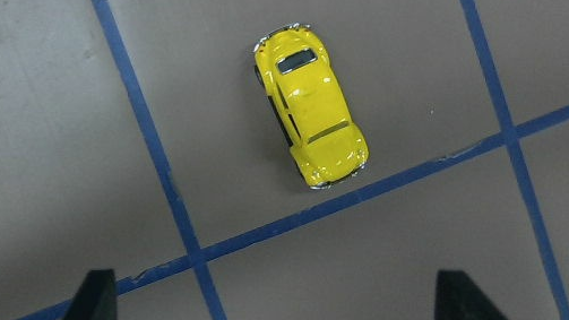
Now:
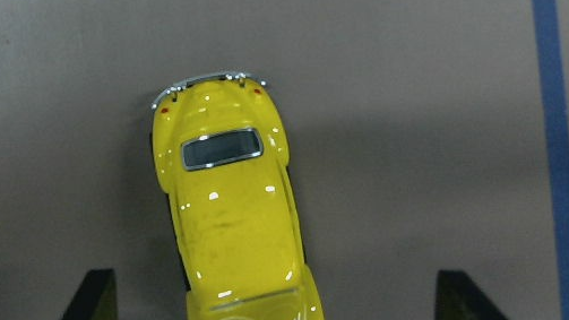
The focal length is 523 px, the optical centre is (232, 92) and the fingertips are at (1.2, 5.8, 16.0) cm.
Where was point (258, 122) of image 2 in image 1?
[311, 45]
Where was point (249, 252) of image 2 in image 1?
[319, 110]
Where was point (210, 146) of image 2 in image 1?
[291, 60]
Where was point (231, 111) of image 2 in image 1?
[296, 42]
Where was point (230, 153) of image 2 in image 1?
[301, 62]
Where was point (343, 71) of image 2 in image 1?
[348, 11]
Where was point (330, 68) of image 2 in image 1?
[341, 11]
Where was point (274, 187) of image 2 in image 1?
[327, 77]
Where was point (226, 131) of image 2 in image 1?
[297, 52]
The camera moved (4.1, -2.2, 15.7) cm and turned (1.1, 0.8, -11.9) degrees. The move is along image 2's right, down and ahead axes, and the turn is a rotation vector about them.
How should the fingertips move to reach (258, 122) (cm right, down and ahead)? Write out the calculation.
Match in image 1: (311, 45)
Lens distortion: small
Corrected for the turn = (311, 45) rotated by (-1.1, -0.8, 11.9) degrees = (310, 72)
Disparity in x = 310 - 258 = 52 px
Pixels from centre = 310 - 232 = 78 px
Depth = (focal length · move right - pixels from centre · move ahead) / disparity = (523 · 4.1 - 78 · 15.7) / 52 = (2144.3 - 1224.6) / 52 = 919.7 / 52 = 17.7 cm
Right of the camera = (x - centre x) · depth / focal length = (258 - 232) · 17.7 / 523 = 0.9 cm
Down from the camera = (y - centre y) · depth / focal length = (122 - 92) · 17.7 / 523 = 1.0 cm
Offset = (right, down, depth) - fingertips = (0.9, 1.0, 17.7) - (1.2, 5.8, 16.0) = (-0.3, -4.8, 1.7) cm
Is that point where the fingertips would close? no
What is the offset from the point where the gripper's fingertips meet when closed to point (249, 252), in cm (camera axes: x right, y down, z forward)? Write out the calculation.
Match in image 1: (319, 110)
Lens distortion: small
Corrected for the turn = (319, 110) rotated by (-1.1, -0.8, 11.9) degrees = (305, 137)
Disparity in y = 137 - 252 = -115 px
Pixels from centre = 137 - 92 = 45 px
Depth = (focal length · move down - pixels from centre · move ahead) / disparity = (523 · (-2.2) - 45 · 15.7) / (-115) = (-1150.6 - 706.5) / (-115) = -1857.1 / (-115) = 16.1 cm
Right of the camera = (x - centre x) · depth / focal length = (249 - 232) · 16.1 / 523 = 0.5 cm
Down from the camera = (y - centre y) · depth / focal length = (252 - 92) · 16.1 / 523 = 4.9 cm
Offset = (right, down, depth) - fingertips = (0.5, 4.9, 16.1) - (1.2, 5.8, 16.0) = (-0.7, -0.9, 0.1) cm
Is that point where the fingertips would close? yes
